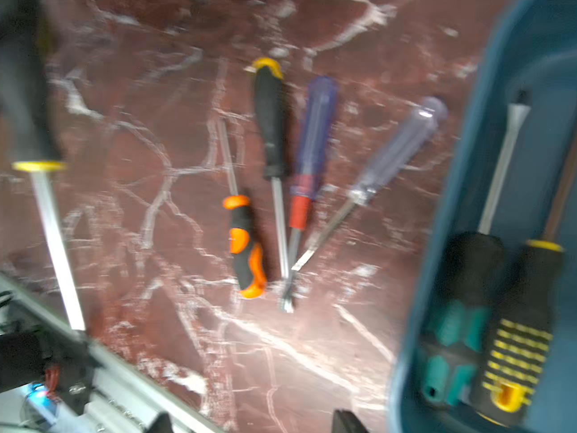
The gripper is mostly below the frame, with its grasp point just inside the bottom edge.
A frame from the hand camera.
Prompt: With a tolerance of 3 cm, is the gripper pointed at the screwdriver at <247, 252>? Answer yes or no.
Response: Yes.

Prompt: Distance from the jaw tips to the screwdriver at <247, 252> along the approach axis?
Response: 153 mm or so.

